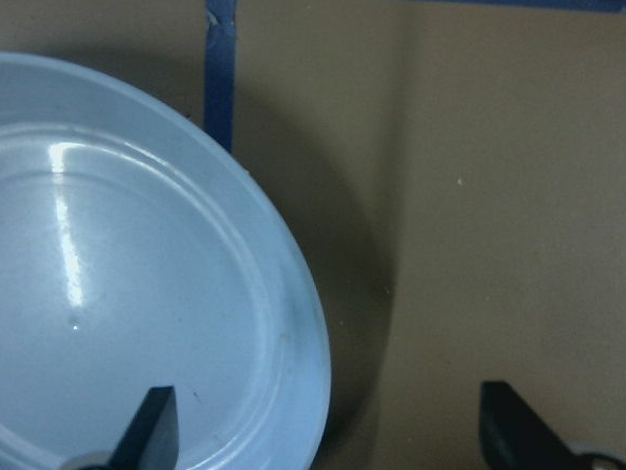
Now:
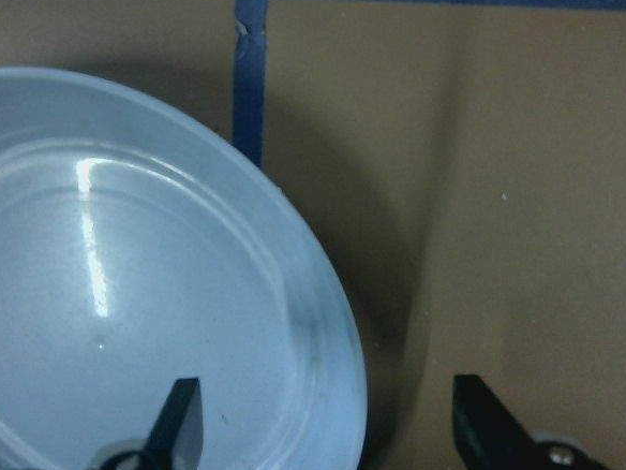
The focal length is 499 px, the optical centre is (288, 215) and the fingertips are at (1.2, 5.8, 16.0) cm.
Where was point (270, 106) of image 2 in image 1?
[240, 94]
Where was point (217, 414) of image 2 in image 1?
[189, 392]
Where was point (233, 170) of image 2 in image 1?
[204, 154]
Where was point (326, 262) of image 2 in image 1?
[294, 245]
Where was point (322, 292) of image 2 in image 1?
[289, 273]
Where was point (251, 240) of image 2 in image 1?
[222, 223]
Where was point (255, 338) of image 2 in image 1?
[226, 317]
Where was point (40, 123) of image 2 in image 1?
[14, 108]
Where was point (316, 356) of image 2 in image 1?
[285, 333]
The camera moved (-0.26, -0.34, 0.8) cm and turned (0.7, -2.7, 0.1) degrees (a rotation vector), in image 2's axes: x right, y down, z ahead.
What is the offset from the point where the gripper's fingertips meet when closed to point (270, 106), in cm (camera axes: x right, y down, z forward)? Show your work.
Same point in image 1: (240, 94)
Lens distortion: small
Corrected for the turn = (240, 94) rotated by (-0.7, 2.7, -0.1) degrees = (264, 101)
Parallax in x = 264 − 270 = -6 px, too small to triangulate
Estimated depth ≈ 15.4 cm
Right of the camera = (x − centre x) × depth / focal length = (270 − 288) × 15.4 / 499 = -0.6 cm
Down from the camera = (y − centre y) × depth / focal length = (106 − 215) × 15.4 / 499 = -3.4 cm
Offset = (right, down, depth) − fingertips = (-0.6, -3.4, 15.4) − (1.2, 5.8, 16.0) = (-1.8, -9.2, -0.6) cm
Between the fingers? no
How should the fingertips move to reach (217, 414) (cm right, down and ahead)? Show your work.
Same point in image 1: (189, 392)
Lens distortion: small
Corrected for the turn = (189, 392) rotated by (-0.7, 2.7, -0.1) degrees = (213, 398)
Parallax in y = 398 − 414 = -16 px
Pixels from centre = 398 − 215 = 183 px
Depth = (focal length × move down − pixels from centre × move ahead) / parallax = (499 × (-0.34) − 183 × 0.8) / (-16) = (-169.66 − 146.4) / (-16) = -316.06 / (-16) = 19.8 cm
Right of the camera = (x − centre x) × depth / focal length = (217 − 288) × 19.8 / 499 = -2.8 cm
Down from the camera = (y − centre y) × depth / focal length = (414 − 215) × 19.8 / 499 = 7.9 cm
Offset = (right, down, depth) − fingertips = (-2.8, 7.9, 19.8) − (1.2, 5.8, 16.0) = (-4.0, 2.1, 3.8) cm
Between the fingers? no
